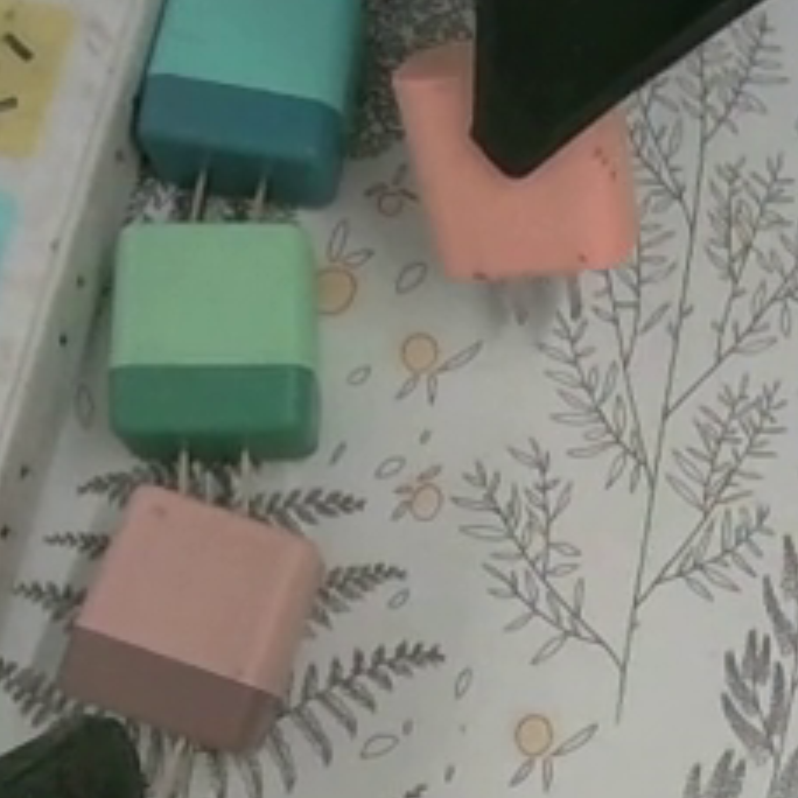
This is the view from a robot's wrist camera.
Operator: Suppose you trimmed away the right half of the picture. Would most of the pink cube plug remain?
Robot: yes
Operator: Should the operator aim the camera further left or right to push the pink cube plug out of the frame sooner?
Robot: right
